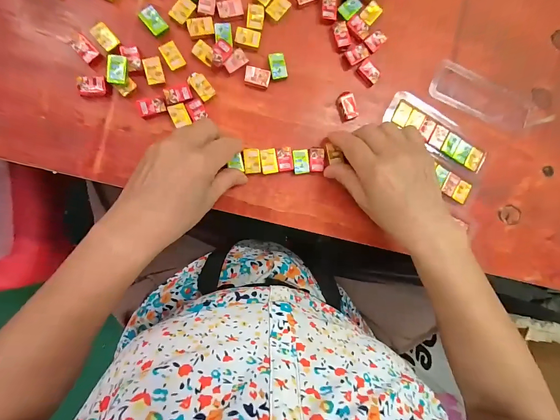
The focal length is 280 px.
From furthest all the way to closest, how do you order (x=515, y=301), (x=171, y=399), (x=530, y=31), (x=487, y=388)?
1. (x=515, y=301)
2. (x=530, y=31)
3. (x=487, y=388)
4. (x=171, y=399)

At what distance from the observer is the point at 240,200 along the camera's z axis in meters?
0.30

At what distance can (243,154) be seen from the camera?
0.29 m

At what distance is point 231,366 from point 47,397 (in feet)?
0.49

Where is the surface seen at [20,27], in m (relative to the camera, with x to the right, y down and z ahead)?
(-0.246, -0.173, 0.267)

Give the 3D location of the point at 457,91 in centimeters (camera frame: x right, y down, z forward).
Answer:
(21.1, -14.1, 33.4)

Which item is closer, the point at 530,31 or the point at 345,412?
the point at 345,412

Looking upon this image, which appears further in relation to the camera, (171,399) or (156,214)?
(156,214)

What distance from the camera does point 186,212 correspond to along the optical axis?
224 millimetres

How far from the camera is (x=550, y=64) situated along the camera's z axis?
0.35 m

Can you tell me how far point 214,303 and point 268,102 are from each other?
0.702 ft

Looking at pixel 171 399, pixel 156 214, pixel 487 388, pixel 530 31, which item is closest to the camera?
pixel 171 399

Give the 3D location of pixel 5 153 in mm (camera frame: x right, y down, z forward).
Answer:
(-258, -53, 264)

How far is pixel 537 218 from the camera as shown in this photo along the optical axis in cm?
35.4

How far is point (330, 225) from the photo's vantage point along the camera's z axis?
31.6 cm

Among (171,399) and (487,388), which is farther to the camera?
(487,388)

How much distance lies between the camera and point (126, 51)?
0.27 m

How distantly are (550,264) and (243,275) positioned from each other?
15.33 inches

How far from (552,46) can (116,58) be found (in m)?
0.50

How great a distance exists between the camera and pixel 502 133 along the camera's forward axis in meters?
0.34

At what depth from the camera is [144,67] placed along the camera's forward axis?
27.5 cm

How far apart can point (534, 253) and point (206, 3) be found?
0.48 metres

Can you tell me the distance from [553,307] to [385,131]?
775mm
